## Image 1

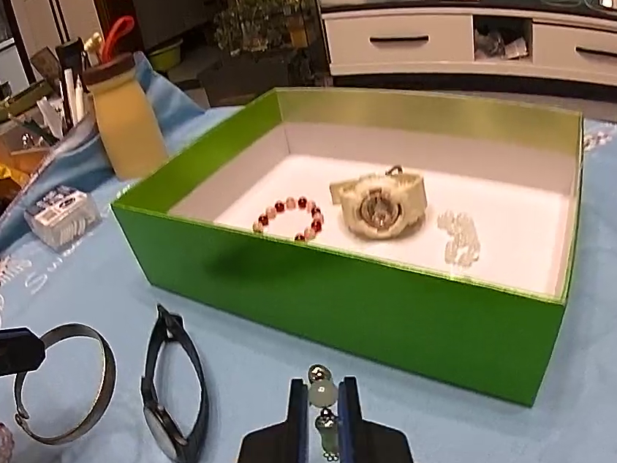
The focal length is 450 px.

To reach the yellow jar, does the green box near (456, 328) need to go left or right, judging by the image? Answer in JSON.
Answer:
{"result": "left"}
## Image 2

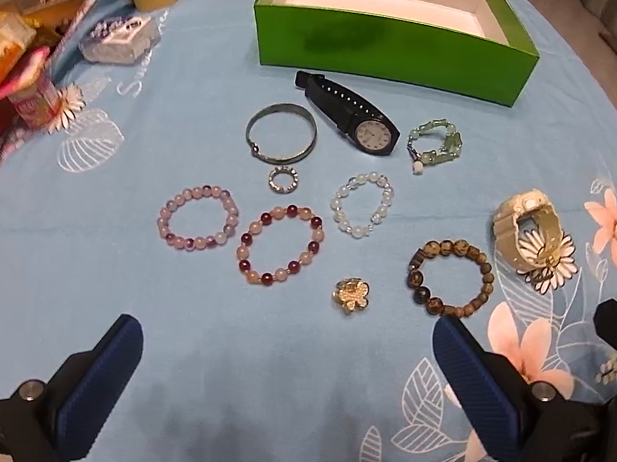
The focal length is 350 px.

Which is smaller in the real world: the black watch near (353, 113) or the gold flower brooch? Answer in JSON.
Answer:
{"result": "gold flower brooch"}
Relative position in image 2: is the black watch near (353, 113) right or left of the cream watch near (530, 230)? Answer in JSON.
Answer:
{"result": "left"}
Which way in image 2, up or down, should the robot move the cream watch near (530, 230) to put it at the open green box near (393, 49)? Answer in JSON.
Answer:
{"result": "up"}
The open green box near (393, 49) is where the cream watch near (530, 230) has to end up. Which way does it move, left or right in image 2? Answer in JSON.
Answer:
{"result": "left"}
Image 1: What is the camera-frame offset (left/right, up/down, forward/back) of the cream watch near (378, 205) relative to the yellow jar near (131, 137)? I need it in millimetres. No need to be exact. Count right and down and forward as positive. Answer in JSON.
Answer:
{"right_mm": 253, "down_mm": 108, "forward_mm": -150}
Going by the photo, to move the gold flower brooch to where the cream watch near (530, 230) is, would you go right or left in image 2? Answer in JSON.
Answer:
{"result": "right"}
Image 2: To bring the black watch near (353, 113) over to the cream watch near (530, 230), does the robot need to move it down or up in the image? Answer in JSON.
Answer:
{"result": "down"}
